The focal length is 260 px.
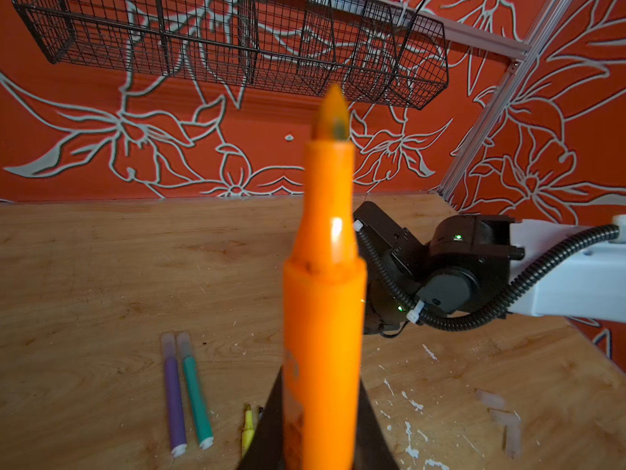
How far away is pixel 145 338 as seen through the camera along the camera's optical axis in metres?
0.370

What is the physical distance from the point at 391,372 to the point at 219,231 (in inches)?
15.53

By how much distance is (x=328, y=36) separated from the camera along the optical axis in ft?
1.612

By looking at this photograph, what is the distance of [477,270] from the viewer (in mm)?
207

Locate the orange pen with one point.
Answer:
(322,285)

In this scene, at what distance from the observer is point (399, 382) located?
404 millimetres

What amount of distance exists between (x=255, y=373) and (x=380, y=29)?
2.020 ft

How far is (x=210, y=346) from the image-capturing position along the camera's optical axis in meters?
0.381

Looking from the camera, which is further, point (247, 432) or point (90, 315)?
point (90, 315)

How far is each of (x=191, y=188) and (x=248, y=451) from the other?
2.038ft

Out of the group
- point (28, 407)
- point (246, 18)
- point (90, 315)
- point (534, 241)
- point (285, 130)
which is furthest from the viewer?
point (285, 130)

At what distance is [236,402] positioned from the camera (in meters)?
0.342

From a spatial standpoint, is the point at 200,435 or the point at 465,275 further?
the point at 200,435

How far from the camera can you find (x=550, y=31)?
61.3 centimetres

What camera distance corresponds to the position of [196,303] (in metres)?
0.421

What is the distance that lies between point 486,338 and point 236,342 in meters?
0.448

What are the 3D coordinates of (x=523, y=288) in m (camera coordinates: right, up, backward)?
(0.151, -0.035, -0.190)

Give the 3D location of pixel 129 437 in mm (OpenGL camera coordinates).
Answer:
(-203, -208, -297)
